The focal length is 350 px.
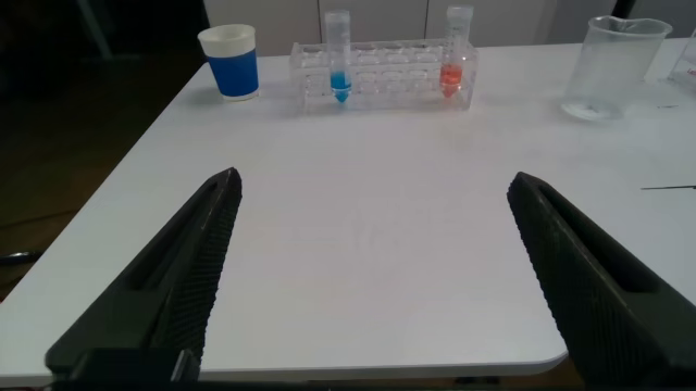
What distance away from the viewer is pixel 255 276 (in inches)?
10.87

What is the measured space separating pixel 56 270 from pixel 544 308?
0.384 meters

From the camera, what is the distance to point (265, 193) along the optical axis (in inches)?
13.96

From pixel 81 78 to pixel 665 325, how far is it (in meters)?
3.472

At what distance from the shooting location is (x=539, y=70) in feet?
1.847

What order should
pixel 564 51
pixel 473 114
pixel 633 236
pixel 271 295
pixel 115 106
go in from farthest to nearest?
1. pixel 115 106
2. pixel 564 51
3. pixel 473 114
4. pixel 633 236
5. pixel 271 295

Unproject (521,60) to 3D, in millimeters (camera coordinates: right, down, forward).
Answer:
(305, -228, 593)

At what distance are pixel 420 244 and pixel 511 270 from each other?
0.234 feet

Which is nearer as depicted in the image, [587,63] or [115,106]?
[587,63]

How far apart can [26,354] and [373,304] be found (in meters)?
0.238

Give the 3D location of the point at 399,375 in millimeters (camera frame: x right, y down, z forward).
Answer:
(36, 113, 219)

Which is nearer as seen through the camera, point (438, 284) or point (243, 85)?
point (438, 284)

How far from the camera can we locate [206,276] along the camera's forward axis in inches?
3.34

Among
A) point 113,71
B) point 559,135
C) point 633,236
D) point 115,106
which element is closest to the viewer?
point 633,236

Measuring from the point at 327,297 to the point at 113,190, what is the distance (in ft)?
0.893

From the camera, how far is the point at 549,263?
93mm

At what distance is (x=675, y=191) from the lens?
13.06 inches

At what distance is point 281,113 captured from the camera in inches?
19.19

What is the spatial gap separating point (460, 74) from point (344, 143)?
0.592 ft

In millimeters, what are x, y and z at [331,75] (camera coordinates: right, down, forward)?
(-14, -153, 453)

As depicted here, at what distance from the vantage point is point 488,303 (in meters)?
0.249

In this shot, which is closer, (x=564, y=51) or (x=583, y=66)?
(x=583, y=66)

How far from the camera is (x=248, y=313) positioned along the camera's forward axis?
0.251m
